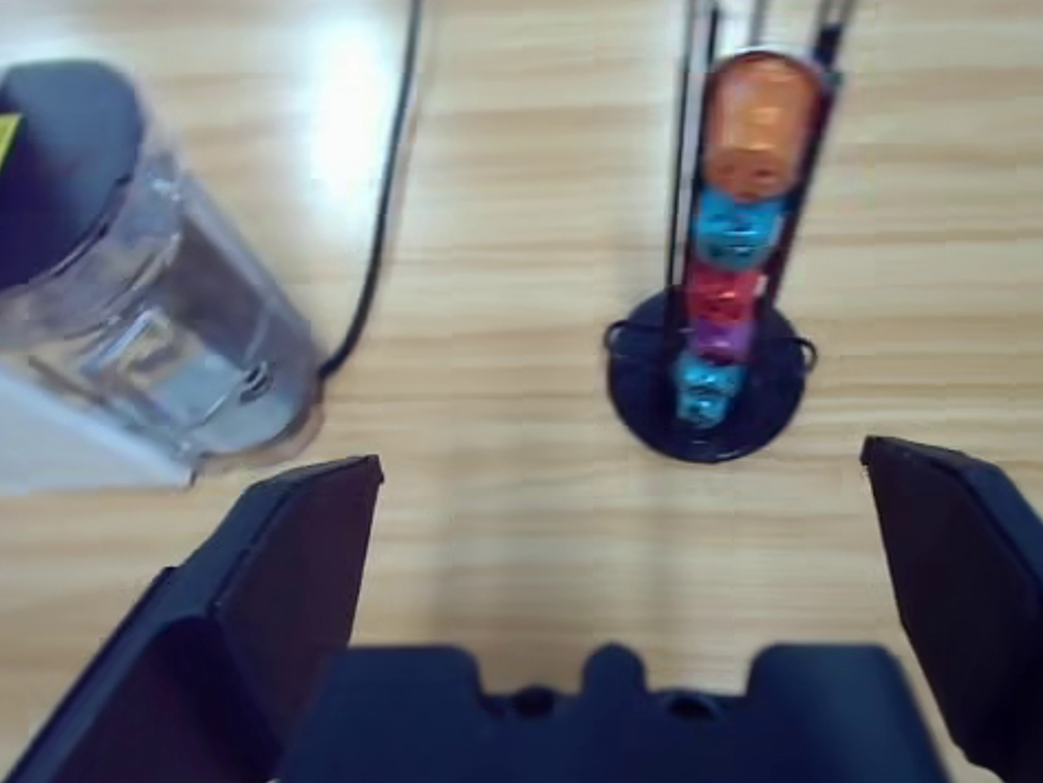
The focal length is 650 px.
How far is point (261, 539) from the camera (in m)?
0.082
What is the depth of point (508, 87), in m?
0.443
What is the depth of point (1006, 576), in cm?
7.9
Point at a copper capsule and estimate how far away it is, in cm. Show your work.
Pixel: (766, 95)
Edges: (709, 110), (807, 142)
Size in the image = sqrt((807 - 709)^2 + (142 - 110)^2) = 103 px
True size: about 2.8 cm
Distance from the camera = focal length * true size / size in the image = 650 * 2.8 / 103 = 17.7 cm
